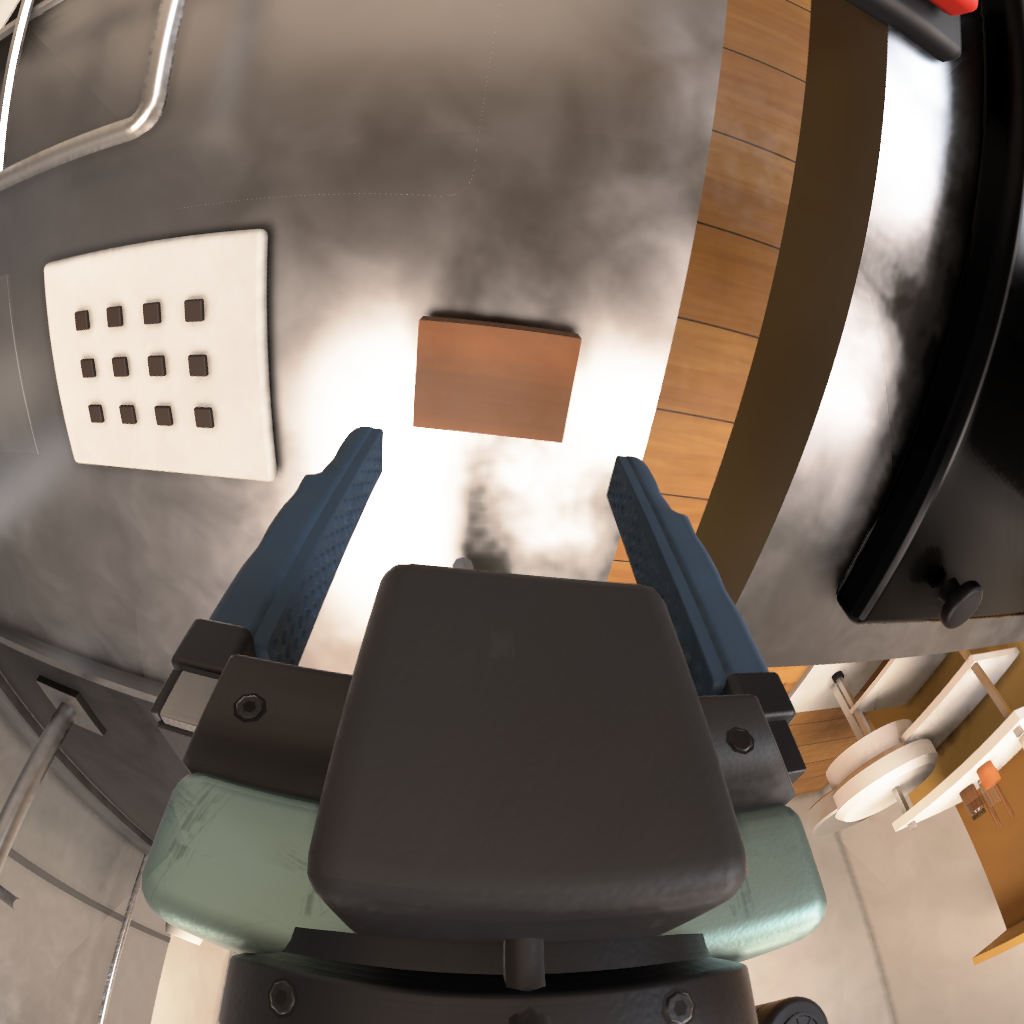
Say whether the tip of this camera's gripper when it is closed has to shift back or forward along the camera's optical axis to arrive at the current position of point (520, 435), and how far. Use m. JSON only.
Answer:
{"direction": "forward", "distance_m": 0.054}

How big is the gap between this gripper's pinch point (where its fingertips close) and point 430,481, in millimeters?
88

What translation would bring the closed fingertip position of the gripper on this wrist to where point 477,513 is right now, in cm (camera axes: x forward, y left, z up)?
(9.0, 1.4, -1.8)

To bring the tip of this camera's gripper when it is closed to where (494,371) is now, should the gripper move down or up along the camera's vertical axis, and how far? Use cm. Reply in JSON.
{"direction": "up", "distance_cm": 4.4}

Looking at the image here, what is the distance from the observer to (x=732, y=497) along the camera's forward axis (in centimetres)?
29.1

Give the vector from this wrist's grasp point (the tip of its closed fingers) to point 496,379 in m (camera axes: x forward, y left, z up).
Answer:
(0.040, 0.002, 0.041)

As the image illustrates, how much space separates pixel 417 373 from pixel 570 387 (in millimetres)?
68

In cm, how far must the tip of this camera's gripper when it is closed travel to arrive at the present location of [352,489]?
5.7

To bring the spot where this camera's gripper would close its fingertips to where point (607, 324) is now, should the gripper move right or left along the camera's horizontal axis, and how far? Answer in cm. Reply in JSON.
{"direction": "right", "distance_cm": 4.8}

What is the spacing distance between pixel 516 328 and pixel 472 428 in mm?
50

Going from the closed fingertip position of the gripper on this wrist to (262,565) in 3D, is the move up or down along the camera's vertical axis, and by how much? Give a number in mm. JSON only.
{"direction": "down", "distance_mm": 28}

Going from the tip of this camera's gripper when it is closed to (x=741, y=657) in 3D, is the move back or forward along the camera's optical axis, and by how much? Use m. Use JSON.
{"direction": "back", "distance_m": 0.081}

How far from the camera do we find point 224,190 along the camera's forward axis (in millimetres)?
163

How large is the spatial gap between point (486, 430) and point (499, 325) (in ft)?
0.159

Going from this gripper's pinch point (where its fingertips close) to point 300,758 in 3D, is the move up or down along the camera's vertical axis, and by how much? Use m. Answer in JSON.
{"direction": "down", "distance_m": 0.047}

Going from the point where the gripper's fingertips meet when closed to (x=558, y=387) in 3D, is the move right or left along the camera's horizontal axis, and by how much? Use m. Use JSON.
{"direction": "right", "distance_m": 0.025}

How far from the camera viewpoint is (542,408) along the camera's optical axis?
215 millimetres

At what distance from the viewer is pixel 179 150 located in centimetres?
14.8

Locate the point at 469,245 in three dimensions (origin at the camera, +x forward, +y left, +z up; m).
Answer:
(0.187, 0.018, 0.115)

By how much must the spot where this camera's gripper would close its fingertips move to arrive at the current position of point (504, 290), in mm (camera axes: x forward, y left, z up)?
(30, -2, 80)
